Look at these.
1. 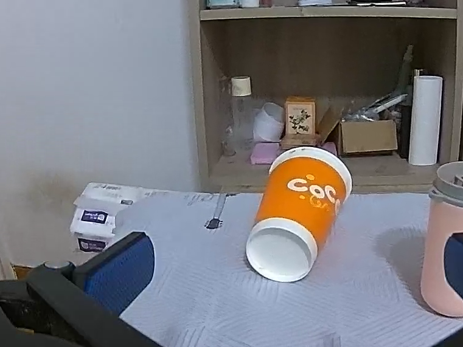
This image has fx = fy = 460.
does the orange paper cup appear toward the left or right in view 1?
Right
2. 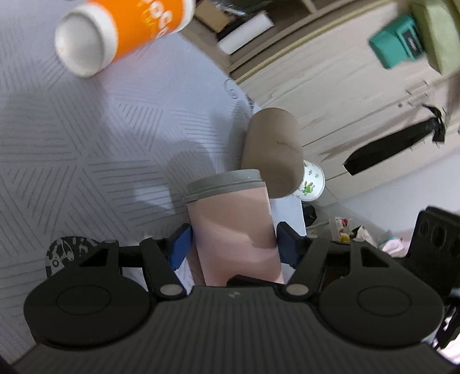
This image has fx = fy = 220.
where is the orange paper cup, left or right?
Left
